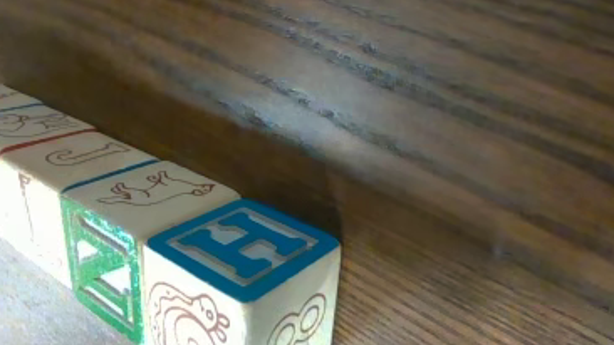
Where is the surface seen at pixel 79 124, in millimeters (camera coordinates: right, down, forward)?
(-68, -14, 165)

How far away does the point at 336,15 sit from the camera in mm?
103

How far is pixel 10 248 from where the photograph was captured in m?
0.240

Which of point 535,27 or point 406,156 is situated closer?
point 535,27

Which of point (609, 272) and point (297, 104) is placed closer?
point (609, 272)

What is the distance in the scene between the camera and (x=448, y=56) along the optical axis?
0.299 feet

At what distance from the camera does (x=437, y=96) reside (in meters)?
0.095

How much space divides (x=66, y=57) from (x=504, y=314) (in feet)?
0.470

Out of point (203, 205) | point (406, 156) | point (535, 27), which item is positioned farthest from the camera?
point (203, 205)

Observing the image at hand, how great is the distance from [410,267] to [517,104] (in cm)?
3.9

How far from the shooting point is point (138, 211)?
0.394ft

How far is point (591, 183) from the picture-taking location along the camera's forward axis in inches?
3.23

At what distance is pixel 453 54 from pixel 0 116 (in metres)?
0.139

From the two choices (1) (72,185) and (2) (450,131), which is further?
(1) (72,185)

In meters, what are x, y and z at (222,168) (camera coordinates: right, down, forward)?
(-0.021, -0.001, 0.136)

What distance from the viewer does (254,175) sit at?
0.129m

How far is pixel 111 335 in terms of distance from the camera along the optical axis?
20.1 cm

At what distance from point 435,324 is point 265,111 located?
58mm

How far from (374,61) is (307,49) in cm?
1.6

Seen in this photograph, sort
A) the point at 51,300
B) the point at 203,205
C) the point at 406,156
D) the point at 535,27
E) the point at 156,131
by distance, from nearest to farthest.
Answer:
the point at 535,27 < the point at 406,156 < the point at 203,205 < the point at 156,131 < the point at 51,300

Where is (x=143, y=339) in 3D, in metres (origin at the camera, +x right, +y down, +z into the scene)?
(-0.036, 0.036, 0.119)

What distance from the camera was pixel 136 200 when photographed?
12.5 centimetres

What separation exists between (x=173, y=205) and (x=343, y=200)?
0.039 metres
